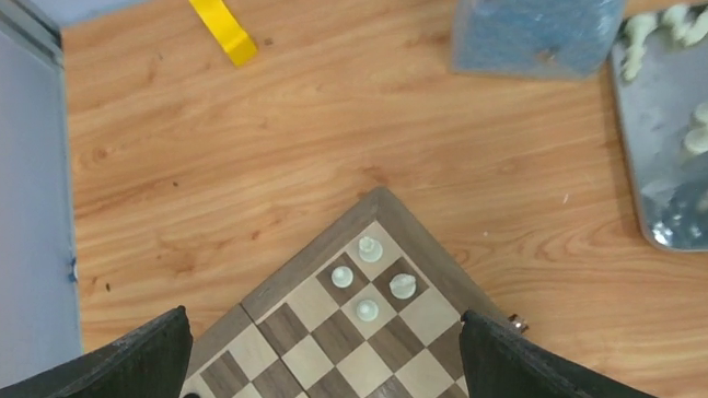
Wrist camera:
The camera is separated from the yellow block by 42.0 cm.
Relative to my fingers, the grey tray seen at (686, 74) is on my right.
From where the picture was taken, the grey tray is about 34.8 cm away.
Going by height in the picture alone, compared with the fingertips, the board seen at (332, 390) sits lower.
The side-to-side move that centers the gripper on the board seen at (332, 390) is 0.3 cm right.
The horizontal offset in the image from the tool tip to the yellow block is 8.9 cm left.
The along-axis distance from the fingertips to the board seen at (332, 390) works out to 6.4 cm.
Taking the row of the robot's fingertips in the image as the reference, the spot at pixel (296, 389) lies below it.
